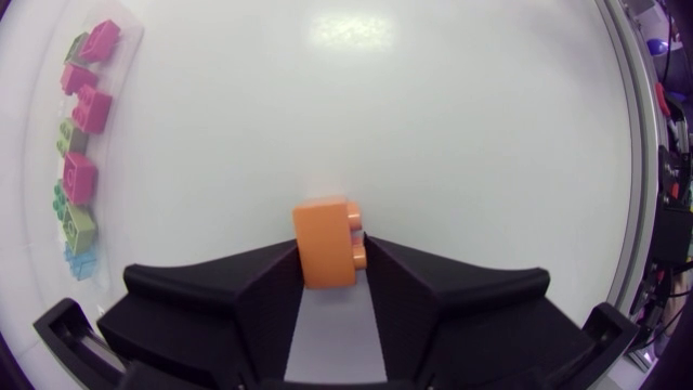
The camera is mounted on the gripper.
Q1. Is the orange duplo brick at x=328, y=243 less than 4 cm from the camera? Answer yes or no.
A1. no

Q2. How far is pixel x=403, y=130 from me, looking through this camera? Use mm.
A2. 111 mm

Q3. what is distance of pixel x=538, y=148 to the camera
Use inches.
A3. 4.2 in

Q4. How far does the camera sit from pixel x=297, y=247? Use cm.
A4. 9.2 cm

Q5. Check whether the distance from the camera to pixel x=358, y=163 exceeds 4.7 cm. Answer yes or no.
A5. yes

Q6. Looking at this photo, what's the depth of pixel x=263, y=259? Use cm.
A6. 6.7 cm

